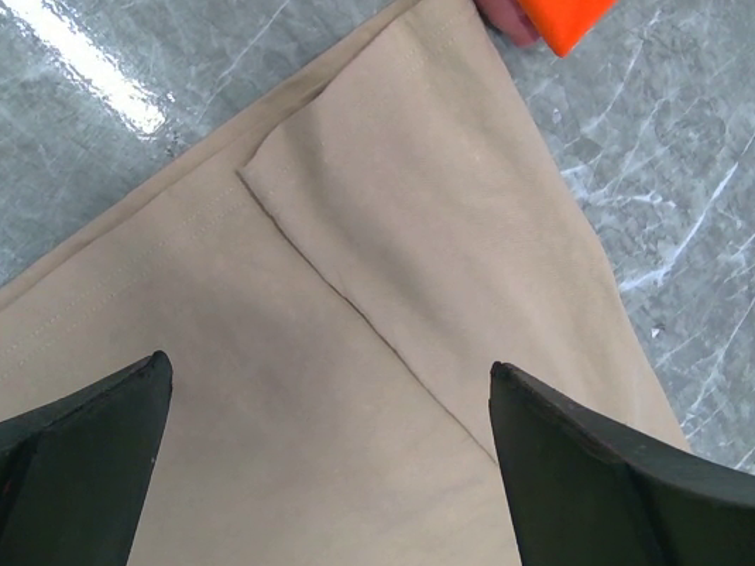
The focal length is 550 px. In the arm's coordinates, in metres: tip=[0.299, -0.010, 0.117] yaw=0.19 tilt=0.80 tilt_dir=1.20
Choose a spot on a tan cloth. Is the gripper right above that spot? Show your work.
Tan cloth: pixel (332, 323)
Going straight down, the gripper lands at: (223, 296)
Offset right in the image ~ 0.052 m
Offset up in the image ~ -0.018 m
Image right, in the arm's axes = (cos(yaw), sin(yaw)) = (cos(0.19), sin(0.19)) = (0.982, 0.189)
Image up, in the arm's axes = (-sin(yaw), cos(yaw)) = (-0.189, 0.982)
Move = offset right * image right + offset up * image up = 0.052 * (0.982, 0.189) + (-0.018) * (-0.189, 0.982) = (0.054, -0.008) m
Goal = tip + move = (0.299, -0.010) + (0.054, -0.008) = (0.353, -0.018) m
Length of the move = sqrt(0.054**2 + (-0.008)**2) = 0.055 m
Lined up (within 0.02 m)? 0.055 >= 0.02, so no
